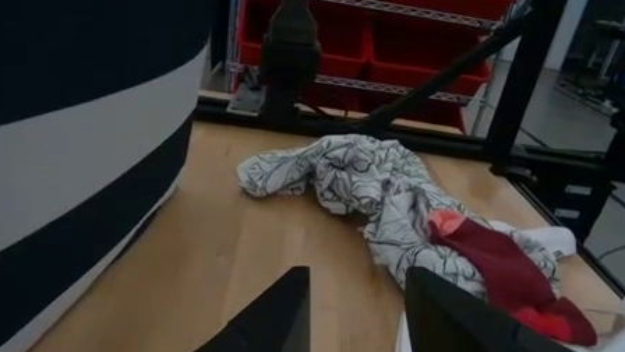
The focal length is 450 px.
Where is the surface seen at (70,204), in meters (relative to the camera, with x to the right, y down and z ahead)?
(-0.136, 0.016, 0.255)

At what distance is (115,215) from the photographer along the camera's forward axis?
316 millimetres

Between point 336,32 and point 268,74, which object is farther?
point 336,32

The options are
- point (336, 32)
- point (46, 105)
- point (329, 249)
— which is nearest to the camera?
point (46, 105)

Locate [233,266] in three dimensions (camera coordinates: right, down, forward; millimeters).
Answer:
(-69, 79, 392)

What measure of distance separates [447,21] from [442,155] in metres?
1.511

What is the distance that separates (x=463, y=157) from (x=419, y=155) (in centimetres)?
8.0

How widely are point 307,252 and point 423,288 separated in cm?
34.5

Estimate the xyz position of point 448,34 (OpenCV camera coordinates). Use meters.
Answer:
(0.640, -0.664, 2.163)

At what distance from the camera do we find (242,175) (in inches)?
21.13

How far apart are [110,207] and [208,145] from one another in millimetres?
335

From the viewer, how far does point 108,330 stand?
303 millimetres

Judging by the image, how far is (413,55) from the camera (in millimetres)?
2218

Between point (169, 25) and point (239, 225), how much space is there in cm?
21.4

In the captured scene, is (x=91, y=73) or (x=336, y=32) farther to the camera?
(x=336, y=32)

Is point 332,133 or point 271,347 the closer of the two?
point 271,347

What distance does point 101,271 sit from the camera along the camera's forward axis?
34.5 cm

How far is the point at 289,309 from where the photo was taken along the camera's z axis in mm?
79

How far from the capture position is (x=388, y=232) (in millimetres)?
404

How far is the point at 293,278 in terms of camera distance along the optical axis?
0.313 ft

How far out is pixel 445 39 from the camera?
217.6 cm

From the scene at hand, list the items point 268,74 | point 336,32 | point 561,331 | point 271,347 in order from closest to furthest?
point 271,347 → point 561,331 → point 268,74 → point 336,32

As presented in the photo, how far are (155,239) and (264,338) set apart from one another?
1.212 feet
